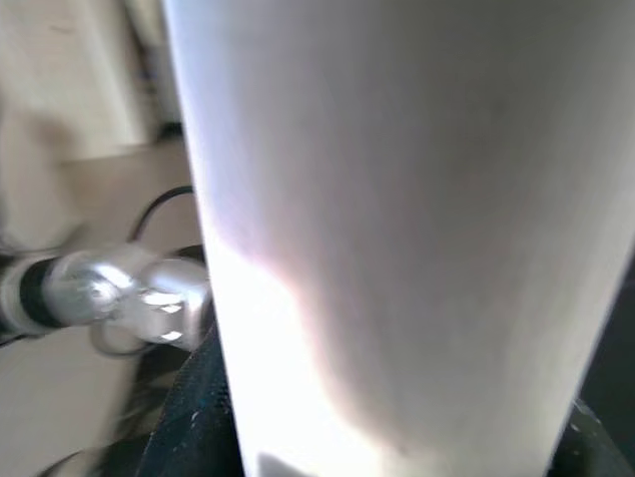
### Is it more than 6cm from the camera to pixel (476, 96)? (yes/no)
no

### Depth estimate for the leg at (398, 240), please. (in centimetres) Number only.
5.3

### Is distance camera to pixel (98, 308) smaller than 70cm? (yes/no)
yes

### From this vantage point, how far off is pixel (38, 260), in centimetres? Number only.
32.9

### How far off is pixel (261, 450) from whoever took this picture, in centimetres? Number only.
6.5

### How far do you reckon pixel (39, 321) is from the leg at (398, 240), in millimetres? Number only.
348

